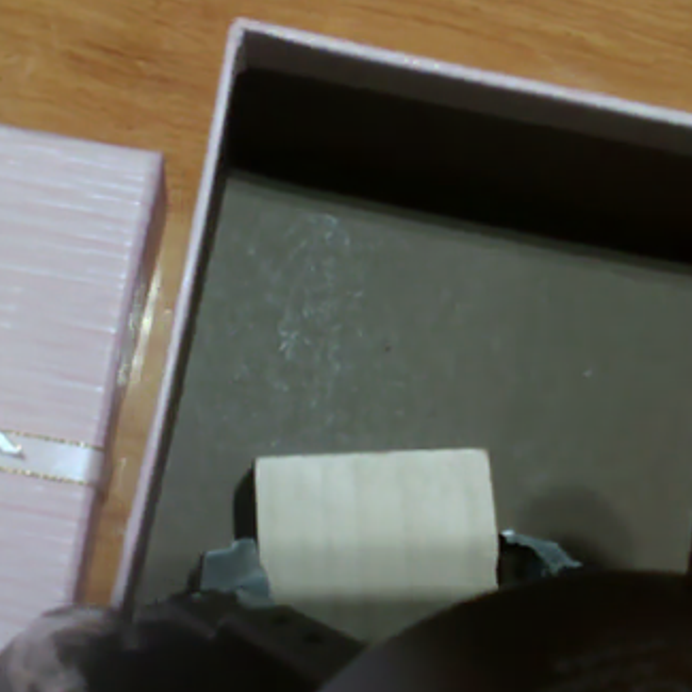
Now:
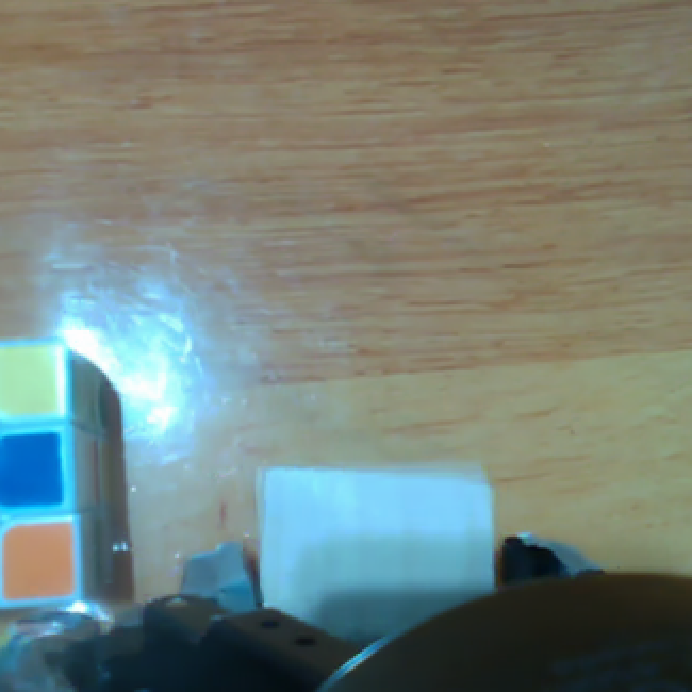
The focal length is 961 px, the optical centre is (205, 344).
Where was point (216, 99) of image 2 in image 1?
out of view
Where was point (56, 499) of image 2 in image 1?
out of view
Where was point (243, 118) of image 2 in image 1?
out of view
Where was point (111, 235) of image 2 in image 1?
out of view
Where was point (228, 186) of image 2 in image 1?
out of view
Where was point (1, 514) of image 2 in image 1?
out of view
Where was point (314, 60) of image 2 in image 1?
out of view
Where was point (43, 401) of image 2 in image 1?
out of view
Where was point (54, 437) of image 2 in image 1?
out of view
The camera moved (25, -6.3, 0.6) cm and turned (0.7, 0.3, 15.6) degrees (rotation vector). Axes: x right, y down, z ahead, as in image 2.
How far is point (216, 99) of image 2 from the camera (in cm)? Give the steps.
Match in image 1: out of view, so can't triangulate
Depth ≈ 27.0 cm
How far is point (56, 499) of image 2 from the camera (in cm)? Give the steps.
Match in image 1: out of view, so can't triangulate
Depth ≈ 19.9 cm
